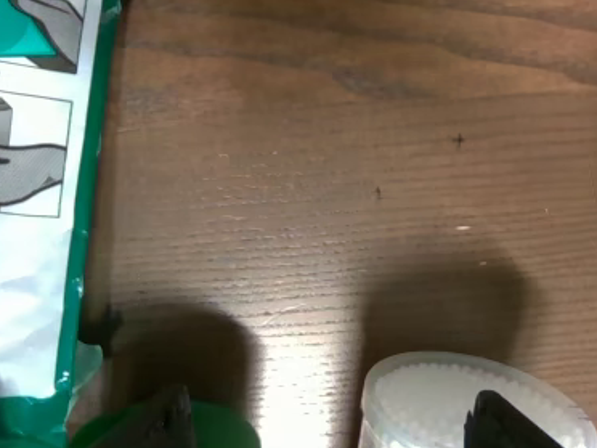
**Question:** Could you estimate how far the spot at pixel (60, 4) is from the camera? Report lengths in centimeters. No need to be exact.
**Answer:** 17 centimeters

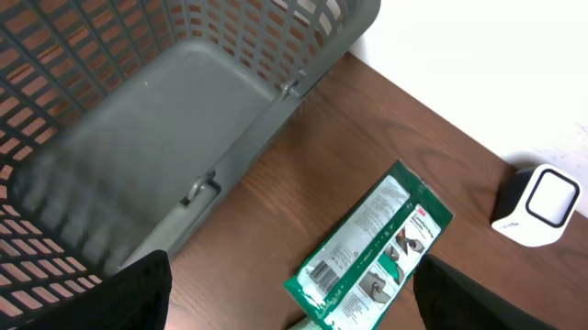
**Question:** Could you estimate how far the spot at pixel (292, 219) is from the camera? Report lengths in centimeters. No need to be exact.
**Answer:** 47 centimeters

